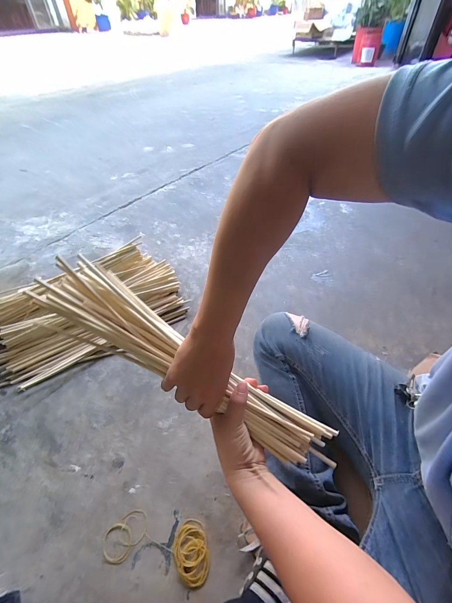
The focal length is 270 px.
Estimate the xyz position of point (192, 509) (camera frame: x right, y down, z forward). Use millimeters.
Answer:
(-60, 372, 492)

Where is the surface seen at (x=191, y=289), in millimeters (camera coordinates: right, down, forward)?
(-111, -40, 882)

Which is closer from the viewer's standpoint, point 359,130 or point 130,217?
point 359,130

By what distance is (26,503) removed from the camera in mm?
499

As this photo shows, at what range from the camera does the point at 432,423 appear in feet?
1.076

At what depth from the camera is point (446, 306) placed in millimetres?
795

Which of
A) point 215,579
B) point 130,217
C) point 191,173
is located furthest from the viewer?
point 191,173

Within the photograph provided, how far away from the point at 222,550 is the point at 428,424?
37.9cm

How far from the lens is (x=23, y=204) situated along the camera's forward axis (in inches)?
53.08

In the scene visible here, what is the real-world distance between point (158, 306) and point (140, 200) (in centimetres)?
71.9

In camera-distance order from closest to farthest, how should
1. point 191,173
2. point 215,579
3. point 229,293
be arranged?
1. point 229,293
2. point 215,579
3. point 191,173

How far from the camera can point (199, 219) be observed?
45.35 inches

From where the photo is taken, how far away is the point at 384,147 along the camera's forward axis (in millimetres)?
210

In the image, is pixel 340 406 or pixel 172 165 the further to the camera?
pixel 172 165

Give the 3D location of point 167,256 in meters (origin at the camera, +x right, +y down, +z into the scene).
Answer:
(-0.214, -0.161, 0.997)

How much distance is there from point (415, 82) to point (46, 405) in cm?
80.0

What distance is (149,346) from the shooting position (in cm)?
40.4

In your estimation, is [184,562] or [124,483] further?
[124,483]

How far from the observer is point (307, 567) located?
27.0cm

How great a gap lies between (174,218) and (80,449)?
2.936ft

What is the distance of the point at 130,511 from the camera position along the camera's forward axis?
1.615 feet

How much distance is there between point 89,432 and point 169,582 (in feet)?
0.995

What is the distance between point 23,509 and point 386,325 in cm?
90.0
